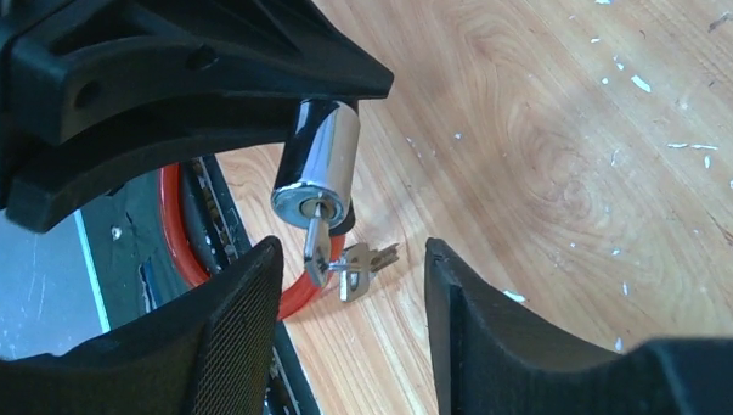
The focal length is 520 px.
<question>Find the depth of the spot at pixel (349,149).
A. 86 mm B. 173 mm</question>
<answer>B.</answer>
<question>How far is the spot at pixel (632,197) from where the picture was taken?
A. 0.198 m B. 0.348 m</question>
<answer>A.</answer>
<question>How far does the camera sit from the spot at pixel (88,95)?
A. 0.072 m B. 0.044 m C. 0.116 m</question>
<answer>C.</answer>
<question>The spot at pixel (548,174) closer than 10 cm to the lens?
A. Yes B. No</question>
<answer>B.</answer>
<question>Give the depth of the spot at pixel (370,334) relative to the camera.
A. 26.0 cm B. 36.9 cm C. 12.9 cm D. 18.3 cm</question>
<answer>A.</answer>
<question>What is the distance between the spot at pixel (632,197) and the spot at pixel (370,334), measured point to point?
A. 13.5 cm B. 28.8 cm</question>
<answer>A.</answer>
